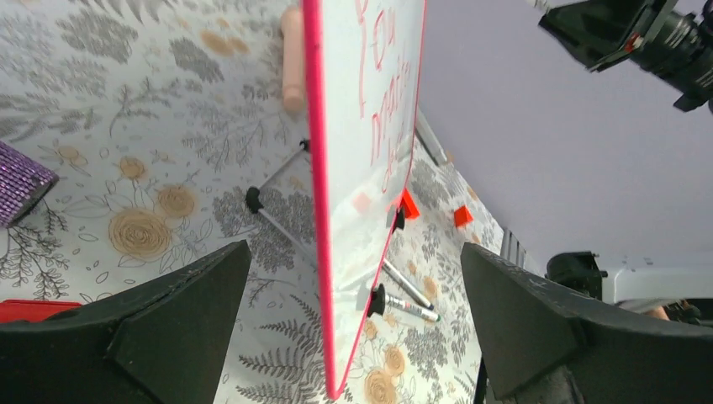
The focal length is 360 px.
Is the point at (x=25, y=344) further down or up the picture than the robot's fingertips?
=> The point at (x=25, y=344) is further down in the picture.
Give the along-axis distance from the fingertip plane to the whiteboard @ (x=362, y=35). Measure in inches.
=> To be level with the whiteboard @ (x=362, y=35), the gripper must still advance 4.2 in.
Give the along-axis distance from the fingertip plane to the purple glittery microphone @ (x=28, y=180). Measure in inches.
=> To be level with the purple glittery microphone @ (x=28, y=180), the gripper must still advance 1.9 in.
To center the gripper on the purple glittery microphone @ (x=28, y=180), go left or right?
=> The purple glittery microphone @ (x=28, y=180) is positioned to the gripper's left.
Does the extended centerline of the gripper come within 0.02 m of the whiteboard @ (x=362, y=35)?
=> no
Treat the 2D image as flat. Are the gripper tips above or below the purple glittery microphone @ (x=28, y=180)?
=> The gripper tips appear below the purple glittery microphone @ (x=28, y=180) in the 2D image.
